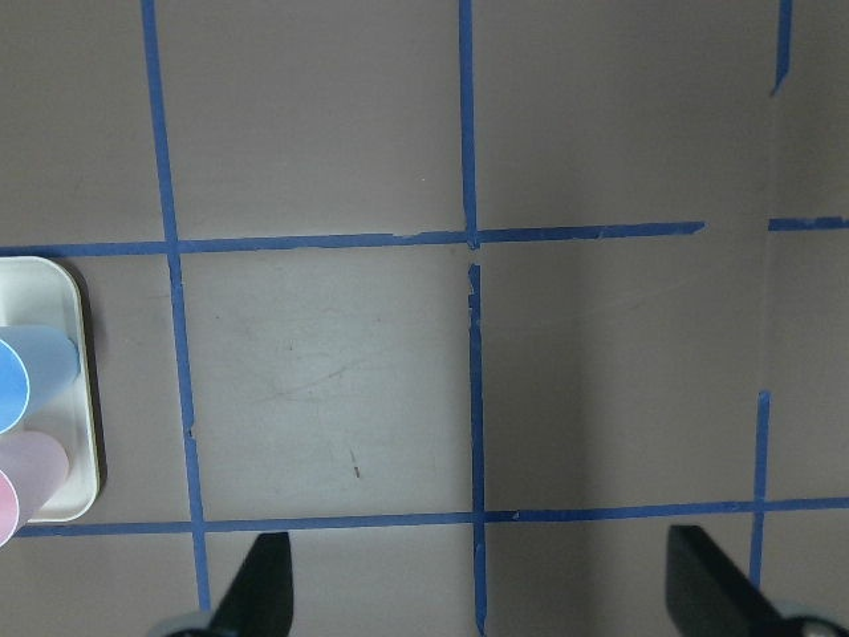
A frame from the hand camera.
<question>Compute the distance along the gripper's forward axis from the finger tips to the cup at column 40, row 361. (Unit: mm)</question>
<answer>approximately 302 mm</answer>
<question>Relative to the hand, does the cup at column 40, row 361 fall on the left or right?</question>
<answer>left</answer>
